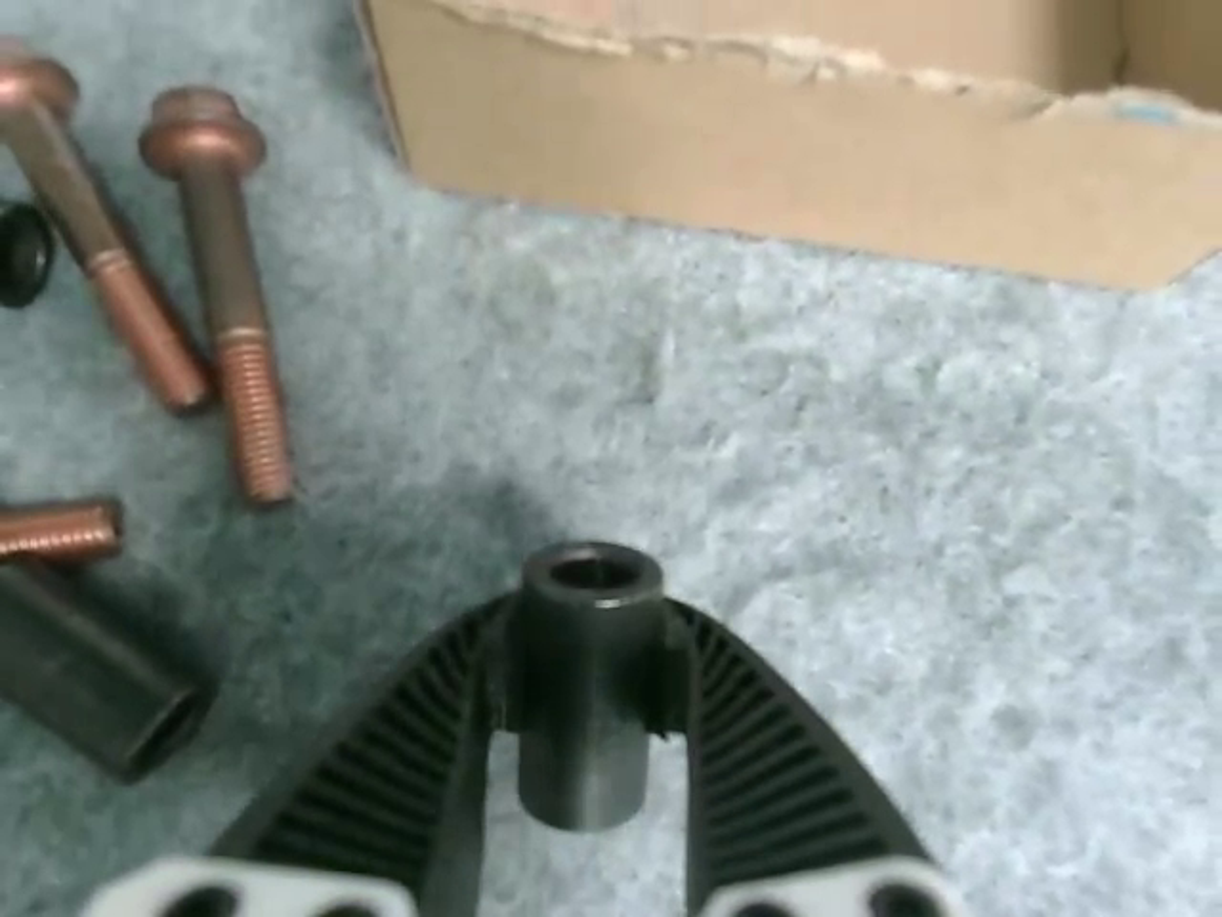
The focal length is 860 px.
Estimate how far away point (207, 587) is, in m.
0.14
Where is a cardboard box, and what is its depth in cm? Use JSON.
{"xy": [764, 163], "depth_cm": 13.9}
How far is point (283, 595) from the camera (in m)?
0.14
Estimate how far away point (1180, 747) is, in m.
0.14
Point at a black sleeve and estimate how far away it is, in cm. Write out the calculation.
Position in the image: (583, 717)
Opposite edges: (591, 543), (591, 830)
Size in pixels = 830 − 543 = 287 px
Actual size ≈ 3.8 cm
Depth = focal length × actual size ÷ size in pixels = 860 × 3.8 ÷ 287 = 11.4 cm
